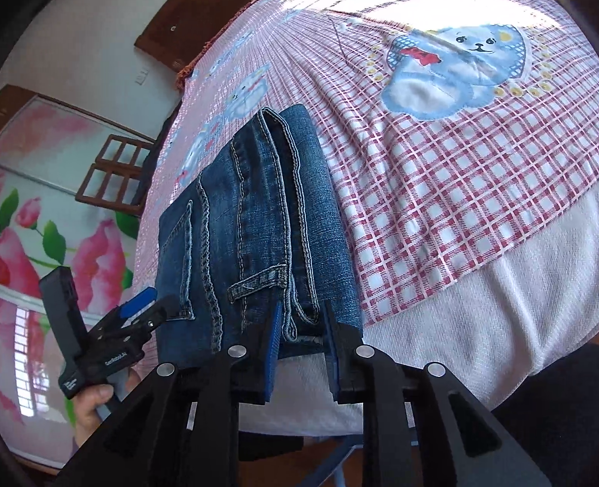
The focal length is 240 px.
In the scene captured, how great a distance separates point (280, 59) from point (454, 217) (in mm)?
366

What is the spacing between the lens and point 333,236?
5.18 inches

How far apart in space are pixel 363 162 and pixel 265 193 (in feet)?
0.219

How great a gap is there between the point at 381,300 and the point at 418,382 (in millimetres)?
57

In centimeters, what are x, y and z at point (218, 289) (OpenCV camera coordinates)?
(-6.1, 3.4, 16.7)

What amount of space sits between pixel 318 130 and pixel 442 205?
12.2 centimetres

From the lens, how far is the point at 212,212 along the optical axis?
189mm

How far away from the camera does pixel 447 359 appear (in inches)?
3.42

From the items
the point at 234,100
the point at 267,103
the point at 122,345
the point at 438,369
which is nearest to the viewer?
the point at 438,369

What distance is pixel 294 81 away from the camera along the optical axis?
238mm

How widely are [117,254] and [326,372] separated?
1560mm

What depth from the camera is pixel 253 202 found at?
0.512ft

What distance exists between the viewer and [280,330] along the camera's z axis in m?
0.101

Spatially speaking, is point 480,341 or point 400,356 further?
point 400,356

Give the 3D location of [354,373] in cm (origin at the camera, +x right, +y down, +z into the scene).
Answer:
(1.9, 4.4, 7.0)

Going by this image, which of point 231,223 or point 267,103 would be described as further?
point 267,103

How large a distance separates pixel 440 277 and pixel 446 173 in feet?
0.184

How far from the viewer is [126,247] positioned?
48.80 inches

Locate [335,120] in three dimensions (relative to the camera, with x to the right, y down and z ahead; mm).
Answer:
(29, -101, 174)

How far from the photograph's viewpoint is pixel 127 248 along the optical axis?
124.1 cm

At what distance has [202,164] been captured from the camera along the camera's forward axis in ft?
1.132

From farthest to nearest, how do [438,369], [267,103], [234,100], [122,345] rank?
[234,100], [267,103], [122,345], [438,369]
